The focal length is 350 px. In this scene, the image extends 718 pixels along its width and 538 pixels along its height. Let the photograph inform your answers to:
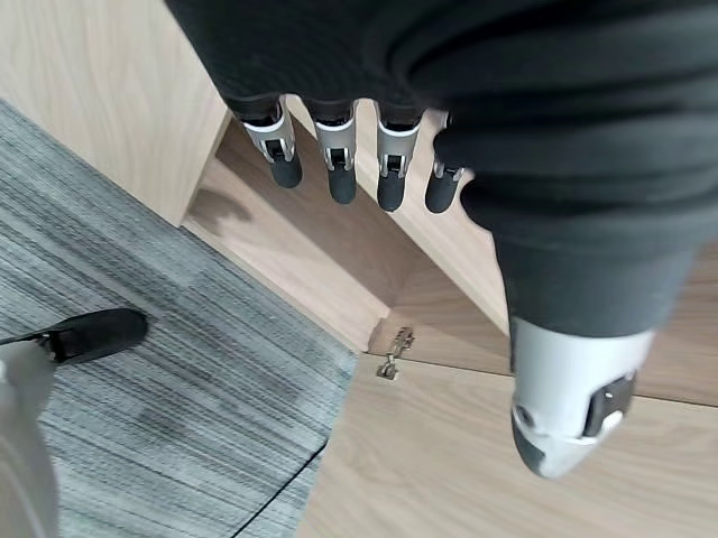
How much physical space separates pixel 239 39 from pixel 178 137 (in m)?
0.307

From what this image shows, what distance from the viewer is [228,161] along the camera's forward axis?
0.567m

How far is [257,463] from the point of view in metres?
0.624

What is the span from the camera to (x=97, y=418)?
19.83 inches

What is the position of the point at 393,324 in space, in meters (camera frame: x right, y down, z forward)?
(0.050, 0.070, 0.681)

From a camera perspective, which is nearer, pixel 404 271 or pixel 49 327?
pixel 49 327

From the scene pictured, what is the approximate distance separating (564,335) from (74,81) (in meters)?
0.441

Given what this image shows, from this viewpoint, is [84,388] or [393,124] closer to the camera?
[393,124]

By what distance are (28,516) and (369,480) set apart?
419 millimetres

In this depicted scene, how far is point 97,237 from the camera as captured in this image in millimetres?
525

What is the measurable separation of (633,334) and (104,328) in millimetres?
615

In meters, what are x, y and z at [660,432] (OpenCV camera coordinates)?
(0.259, 0.128, 0.311)

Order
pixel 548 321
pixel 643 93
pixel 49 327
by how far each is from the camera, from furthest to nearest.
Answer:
pixel 49 327
pixel 548 321
pixel 643 93

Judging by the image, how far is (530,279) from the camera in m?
0.063

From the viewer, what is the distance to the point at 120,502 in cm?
50.9

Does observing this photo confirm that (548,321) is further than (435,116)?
No

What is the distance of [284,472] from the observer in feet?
2.135

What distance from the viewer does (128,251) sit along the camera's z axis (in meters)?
0.545

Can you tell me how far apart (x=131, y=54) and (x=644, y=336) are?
1.119 feet

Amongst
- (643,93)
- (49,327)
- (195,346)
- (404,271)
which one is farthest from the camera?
(404,271)

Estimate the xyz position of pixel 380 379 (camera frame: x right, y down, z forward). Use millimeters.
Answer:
(24, 164, 629)

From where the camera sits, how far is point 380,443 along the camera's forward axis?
0.554 metres

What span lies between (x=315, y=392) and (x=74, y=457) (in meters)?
0.372
